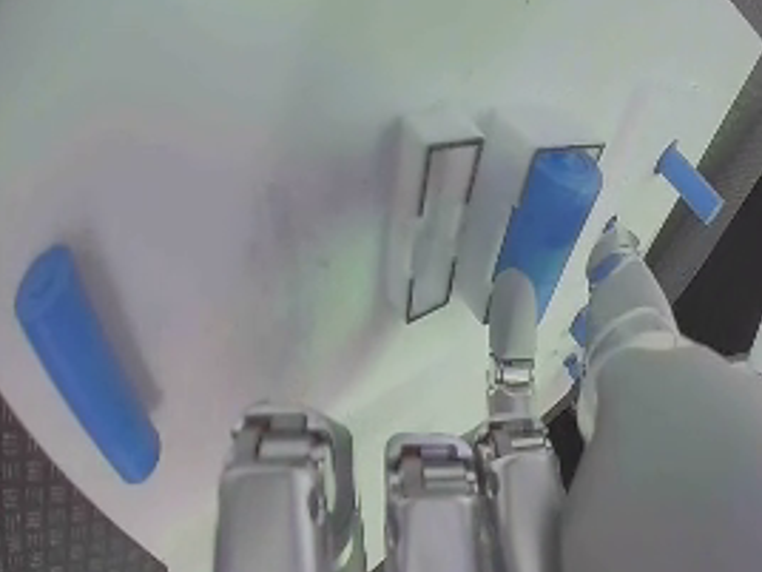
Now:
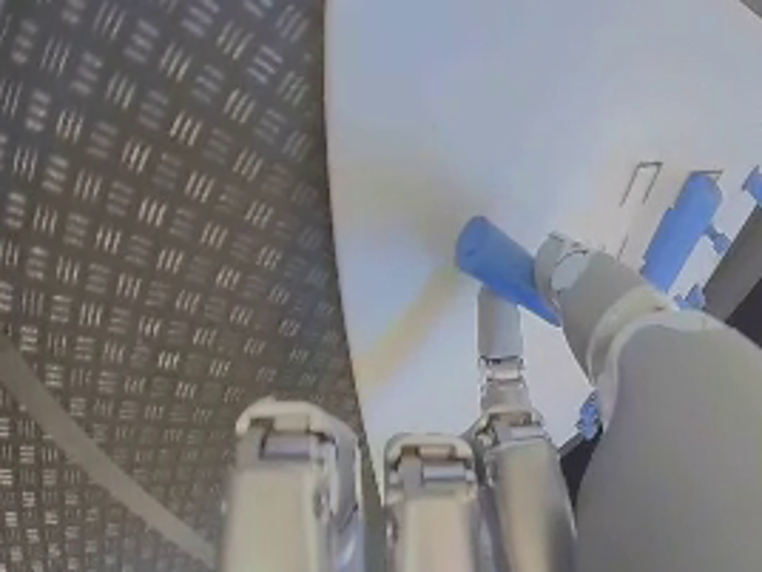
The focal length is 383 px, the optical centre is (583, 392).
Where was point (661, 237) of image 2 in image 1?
[513, 253]
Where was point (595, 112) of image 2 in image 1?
[340, 77]
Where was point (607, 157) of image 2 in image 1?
[391, 147]
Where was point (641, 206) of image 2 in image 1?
[467, 212]
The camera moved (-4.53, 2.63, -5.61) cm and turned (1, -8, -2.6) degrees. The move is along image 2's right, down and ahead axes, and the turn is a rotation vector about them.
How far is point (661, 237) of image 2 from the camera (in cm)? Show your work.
Match in image 1: (513, 253)
Lens distortion: too large to triangulate
Estimated depth ≈ 19.1 cm
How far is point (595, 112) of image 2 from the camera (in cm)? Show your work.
Match in image 1: (340, 77)
Lens distortion: too large to triangulate
Estimated depth ≈ 12.5 cm
